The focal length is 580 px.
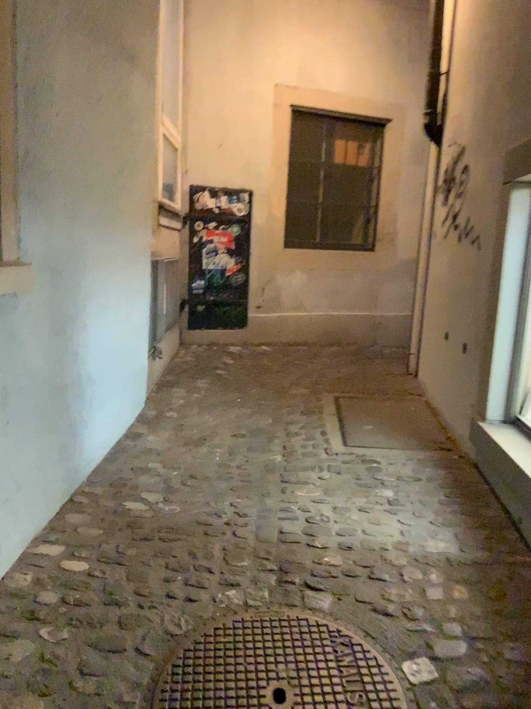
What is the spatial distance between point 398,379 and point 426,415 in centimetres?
78

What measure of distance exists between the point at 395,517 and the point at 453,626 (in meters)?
0.68

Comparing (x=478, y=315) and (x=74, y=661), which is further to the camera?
(x=478, y=315)

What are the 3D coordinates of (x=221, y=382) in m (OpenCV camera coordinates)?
(-0.32, 0.26, 4.34)

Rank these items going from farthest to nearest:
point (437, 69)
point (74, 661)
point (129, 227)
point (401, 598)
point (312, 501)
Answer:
point (437, 69), point (129, 227), point (312, 501), point (401, 598), point (74, 661)

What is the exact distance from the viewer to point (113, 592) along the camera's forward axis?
6.41 feet

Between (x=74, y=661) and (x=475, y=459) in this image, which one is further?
(x=475, y=459)

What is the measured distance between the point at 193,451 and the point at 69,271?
3.89 feet

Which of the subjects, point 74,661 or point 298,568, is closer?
point 74,661

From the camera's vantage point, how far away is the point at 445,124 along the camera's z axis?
148 inches

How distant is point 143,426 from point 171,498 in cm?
84

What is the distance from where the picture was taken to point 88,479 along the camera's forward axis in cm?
269

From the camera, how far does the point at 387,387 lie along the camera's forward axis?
4.29 metres

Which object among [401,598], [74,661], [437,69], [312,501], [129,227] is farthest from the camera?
[437,69]

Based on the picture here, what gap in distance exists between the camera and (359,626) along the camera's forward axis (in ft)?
6.09

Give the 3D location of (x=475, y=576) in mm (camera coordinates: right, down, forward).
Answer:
(755, 819, 2090)

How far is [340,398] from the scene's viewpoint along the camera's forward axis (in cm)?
402

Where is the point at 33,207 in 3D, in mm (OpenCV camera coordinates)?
(-810, -486, 2049)

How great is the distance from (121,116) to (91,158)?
492 mm

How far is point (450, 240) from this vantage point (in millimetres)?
3639

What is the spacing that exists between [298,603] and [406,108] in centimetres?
383

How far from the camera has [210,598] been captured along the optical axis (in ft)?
6.46

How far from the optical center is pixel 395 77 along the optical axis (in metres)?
4.44
